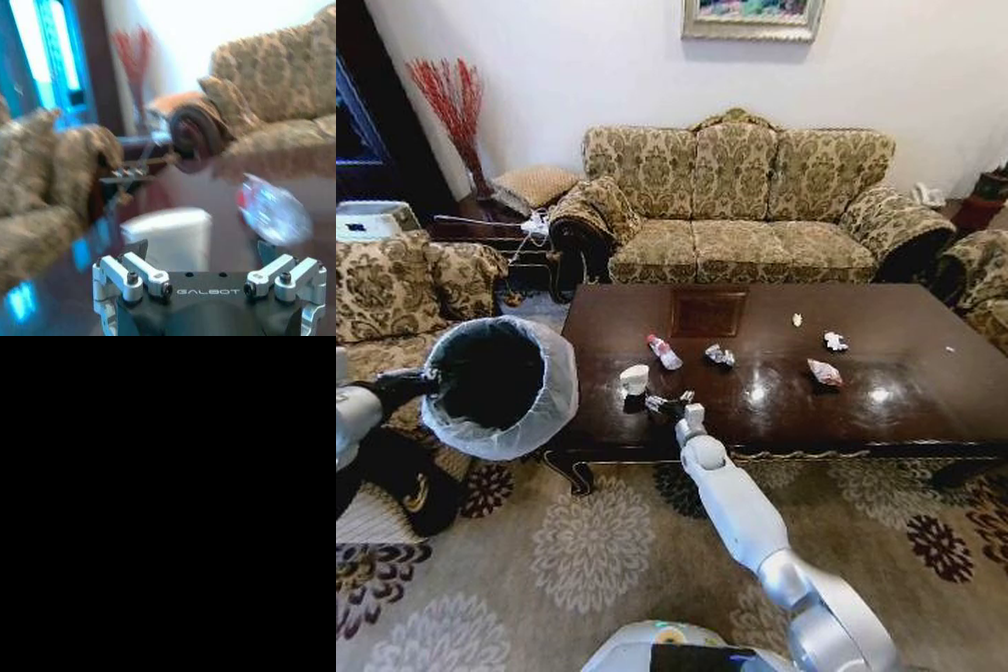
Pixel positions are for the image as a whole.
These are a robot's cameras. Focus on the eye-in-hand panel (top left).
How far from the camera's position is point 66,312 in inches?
11.44

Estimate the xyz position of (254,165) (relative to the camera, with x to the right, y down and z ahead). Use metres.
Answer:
(0.256, -0.006, 0.652)

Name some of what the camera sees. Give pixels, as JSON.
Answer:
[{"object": "linkages", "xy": [131, 275]}]

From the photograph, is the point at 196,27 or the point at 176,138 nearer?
the point at 176,138

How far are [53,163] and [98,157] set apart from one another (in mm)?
207

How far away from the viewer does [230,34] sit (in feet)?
6.339

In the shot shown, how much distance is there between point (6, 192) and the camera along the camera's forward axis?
98.8 cm

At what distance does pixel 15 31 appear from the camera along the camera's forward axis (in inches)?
105.31

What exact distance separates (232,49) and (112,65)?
136.5 cm

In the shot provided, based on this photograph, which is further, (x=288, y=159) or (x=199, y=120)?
(x=199, y=120)

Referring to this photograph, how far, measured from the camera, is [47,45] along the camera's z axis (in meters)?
2.410

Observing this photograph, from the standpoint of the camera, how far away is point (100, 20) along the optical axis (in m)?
2.360

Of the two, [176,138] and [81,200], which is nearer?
[81,200]

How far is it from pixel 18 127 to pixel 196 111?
854mm

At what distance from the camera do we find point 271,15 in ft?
5.783

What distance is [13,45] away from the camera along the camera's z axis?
2.725 metres

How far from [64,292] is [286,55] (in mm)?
1700

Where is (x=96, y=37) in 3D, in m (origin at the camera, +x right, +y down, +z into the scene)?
(-0.705, -0.970, 2.317)
